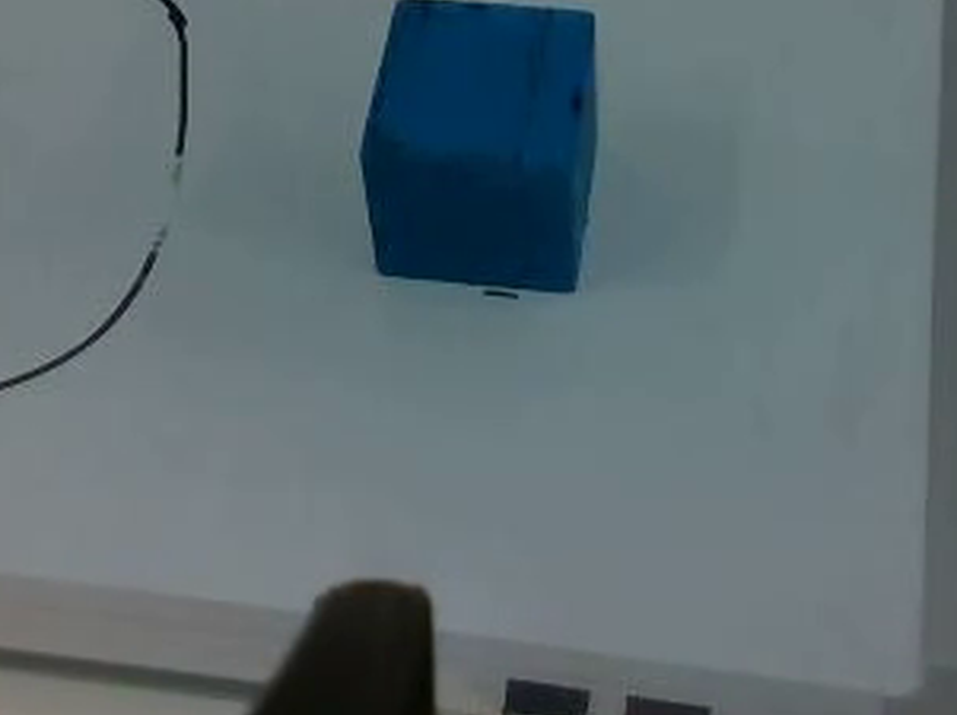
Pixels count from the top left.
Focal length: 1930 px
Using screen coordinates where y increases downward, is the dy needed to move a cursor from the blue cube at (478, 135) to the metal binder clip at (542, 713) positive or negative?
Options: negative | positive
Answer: positive
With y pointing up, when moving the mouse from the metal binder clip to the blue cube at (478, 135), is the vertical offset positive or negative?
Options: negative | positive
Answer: positive
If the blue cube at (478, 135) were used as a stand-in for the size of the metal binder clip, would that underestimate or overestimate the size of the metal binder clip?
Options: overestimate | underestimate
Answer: overestimate
